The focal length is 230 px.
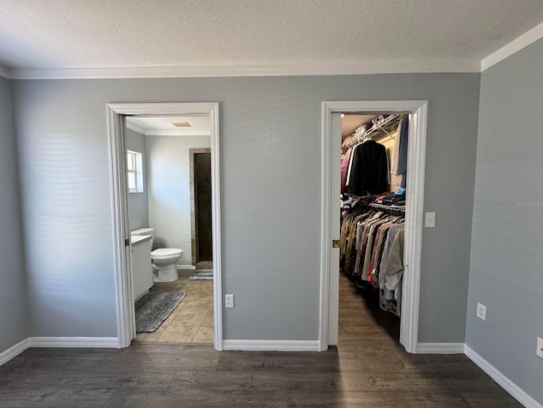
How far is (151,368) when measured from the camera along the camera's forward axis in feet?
5.88

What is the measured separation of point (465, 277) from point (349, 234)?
4.66ft

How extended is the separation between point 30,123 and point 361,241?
339 cm

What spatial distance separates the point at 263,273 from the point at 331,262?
0.58 m

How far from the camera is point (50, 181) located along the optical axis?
1948 millimetres

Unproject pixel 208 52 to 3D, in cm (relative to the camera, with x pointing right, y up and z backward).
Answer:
(-46, 109, -167)

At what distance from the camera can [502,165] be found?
5.34 feet

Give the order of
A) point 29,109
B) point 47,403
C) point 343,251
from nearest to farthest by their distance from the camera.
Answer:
point 47,403 < point 29,109 < point 343,251

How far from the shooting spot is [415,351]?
1.93m

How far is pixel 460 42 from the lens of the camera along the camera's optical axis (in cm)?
155

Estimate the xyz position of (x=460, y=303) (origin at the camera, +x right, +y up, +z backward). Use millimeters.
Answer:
(1569, -822, -1912)

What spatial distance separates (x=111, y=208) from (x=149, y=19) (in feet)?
4.65

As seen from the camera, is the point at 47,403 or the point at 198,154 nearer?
the point at 47,403

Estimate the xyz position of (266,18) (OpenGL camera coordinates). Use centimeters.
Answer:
(-3, 107, -134)

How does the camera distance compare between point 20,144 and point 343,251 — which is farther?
point 343,251

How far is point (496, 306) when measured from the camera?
167 centimetres

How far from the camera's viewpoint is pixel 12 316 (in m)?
1.92

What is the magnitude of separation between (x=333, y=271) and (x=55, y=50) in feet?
8.75

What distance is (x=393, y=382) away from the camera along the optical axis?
1.65 meters

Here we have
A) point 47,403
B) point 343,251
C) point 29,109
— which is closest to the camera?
point 47,403

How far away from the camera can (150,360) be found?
187 cm

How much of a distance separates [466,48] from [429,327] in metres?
2.16

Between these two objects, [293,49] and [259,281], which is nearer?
[293,49]
